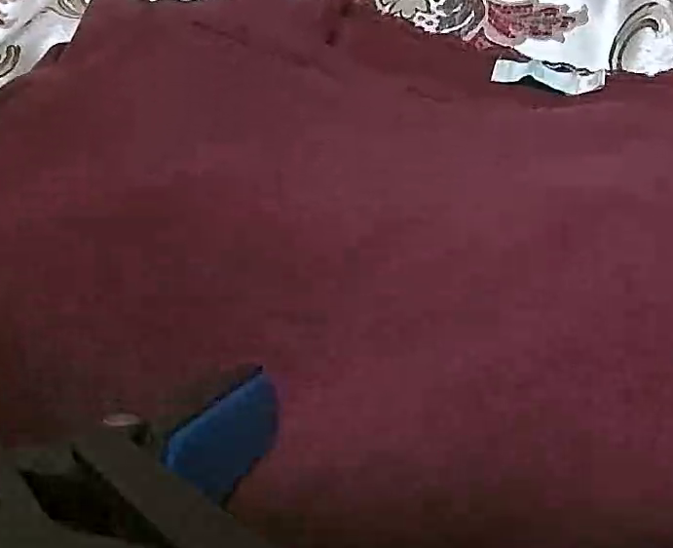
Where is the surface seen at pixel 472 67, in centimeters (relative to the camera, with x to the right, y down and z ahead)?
(6.3, -9.8, 33.1)

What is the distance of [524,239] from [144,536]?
0.453 ft

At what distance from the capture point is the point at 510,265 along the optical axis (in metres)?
0.182

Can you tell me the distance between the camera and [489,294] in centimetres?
17.5

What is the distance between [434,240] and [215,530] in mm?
129

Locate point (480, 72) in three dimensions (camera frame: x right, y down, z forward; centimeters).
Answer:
(6.7, -9.5, 32.8)

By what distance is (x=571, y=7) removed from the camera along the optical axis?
1.124 ft

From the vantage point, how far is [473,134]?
228mm

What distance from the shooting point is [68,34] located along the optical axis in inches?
15.37

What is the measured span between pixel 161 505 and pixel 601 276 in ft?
0.435

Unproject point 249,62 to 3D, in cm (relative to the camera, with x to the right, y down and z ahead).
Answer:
(-4.2, -9.4, 31.9)

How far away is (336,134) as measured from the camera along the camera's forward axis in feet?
0.782

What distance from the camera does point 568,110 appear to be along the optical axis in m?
0.251

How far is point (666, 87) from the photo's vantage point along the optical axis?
298 mm

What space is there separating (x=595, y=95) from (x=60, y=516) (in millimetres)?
286

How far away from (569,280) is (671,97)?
16.2 centimetres

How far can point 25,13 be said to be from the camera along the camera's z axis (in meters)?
0.432
